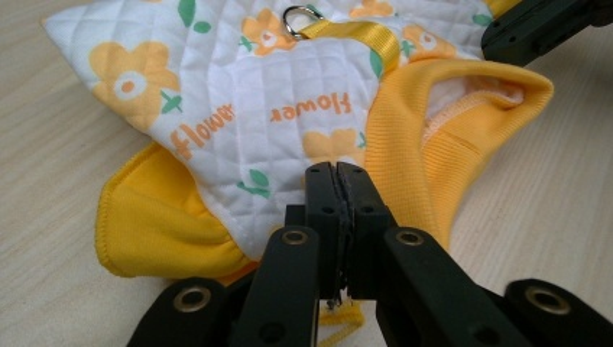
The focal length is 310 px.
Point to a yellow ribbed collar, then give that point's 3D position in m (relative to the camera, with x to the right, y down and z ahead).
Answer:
(463, 130), at (0.061, -0.016, 0.121)

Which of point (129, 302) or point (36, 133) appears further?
point (36, 133)

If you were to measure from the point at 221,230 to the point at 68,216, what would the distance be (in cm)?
6.8

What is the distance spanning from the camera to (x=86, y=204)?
11.9cm

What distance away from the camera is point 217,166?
92 mm

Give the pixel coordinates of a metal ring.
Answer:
[304, 16]

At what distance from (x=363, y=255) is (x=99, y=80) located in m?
0.09

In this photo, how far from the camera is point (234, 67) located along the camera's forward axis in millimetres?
106

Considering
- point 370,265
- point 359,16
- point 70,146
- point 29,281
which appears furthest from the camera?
point 359,16

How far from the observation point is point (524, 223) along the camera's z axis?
149 millimetres

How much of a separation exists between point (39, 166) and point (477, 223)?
0.19 meters

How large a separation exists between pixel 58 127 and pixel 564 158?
0.842 feet

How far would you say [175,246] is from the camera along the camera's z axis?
87 mm

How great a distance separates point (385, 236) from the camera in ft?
0.23

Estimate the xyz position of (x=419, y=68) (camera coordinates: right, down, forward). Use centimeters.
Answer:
(4.2, -3.8, 11.4)

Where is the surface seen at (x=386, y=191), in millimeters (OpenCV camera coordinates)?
(25, 6, 97)

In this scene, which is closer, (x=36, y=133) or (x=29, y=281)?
(x=29, y=281)

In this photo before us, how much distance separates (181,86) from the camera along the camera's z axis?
0.09 metres

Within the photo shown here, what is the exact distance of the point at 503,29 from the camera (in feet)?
0.51
